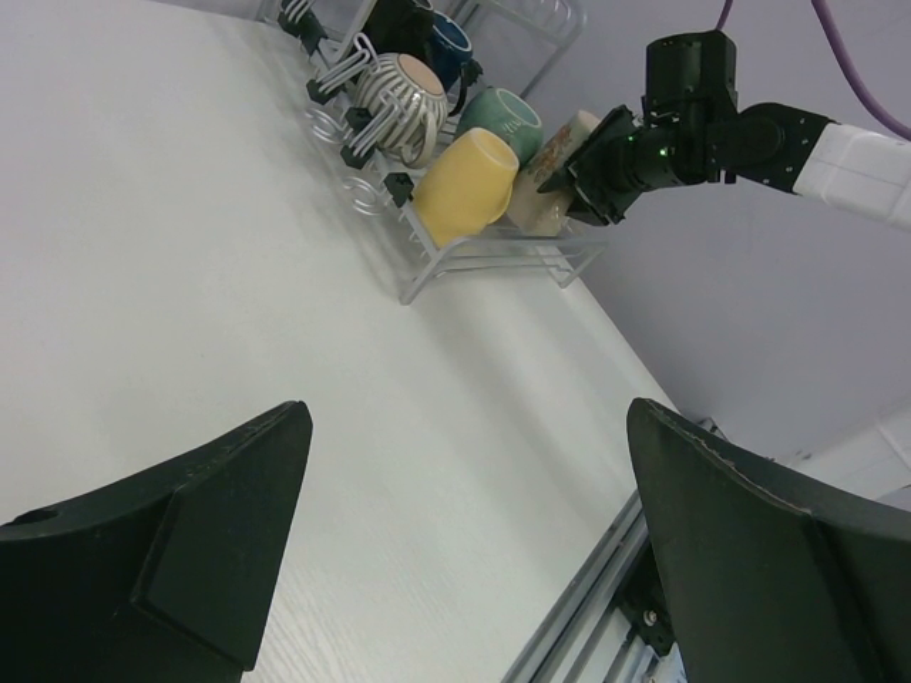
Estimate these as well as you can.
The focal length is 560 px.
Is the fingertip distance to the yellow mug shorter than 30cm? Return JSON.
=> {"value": false}
